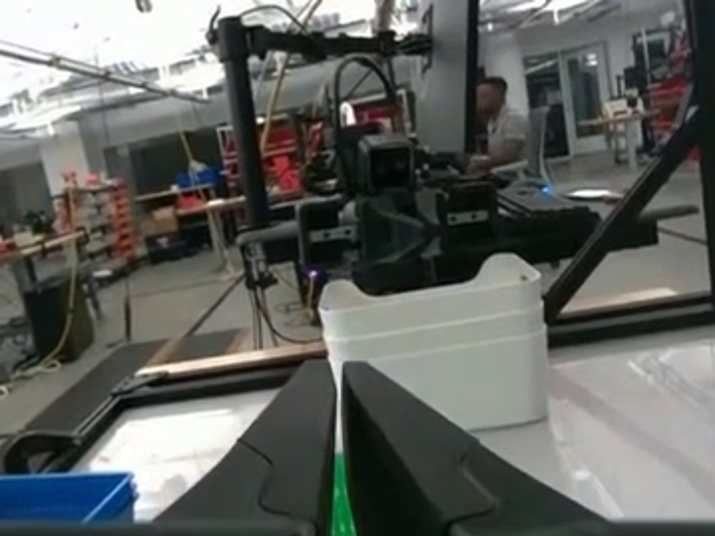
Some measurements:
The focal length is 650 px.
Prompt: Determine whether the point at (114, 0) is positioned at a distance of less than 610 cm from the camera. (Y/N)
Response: Y.

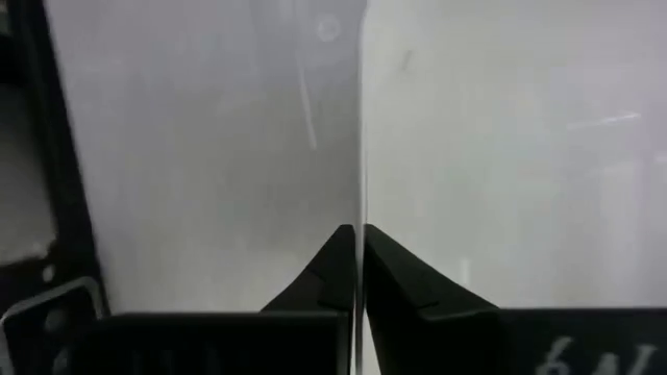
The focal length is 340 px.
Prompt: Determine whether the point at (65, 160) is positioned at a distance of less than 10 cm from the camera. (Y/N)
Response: N.

